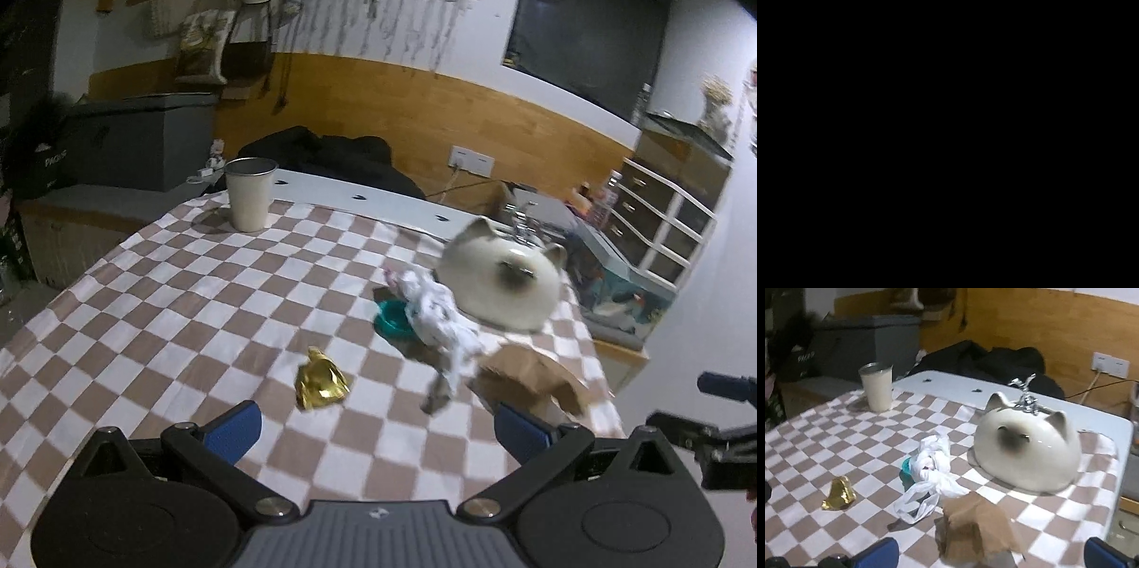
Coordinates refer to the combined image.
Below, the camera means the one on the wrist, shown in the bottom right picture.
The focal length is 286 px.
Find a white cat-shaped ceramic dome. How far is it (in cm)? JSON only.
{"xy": [1028, 450], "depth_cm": 39.2}
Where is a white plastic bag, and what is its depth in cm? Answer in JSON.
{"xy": [932, 471], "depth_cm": 37.6}
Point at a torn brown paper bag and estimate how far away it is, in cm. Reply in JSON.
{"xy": [978, 529], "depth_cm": 27.4}
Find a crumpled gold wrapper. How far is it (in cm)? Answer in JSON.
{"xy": [838, 495], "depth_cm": 36.0}
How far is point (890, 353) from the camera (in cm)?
142.3
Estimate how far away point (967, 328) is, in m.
1.42
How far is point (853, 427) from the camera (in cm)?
56.2
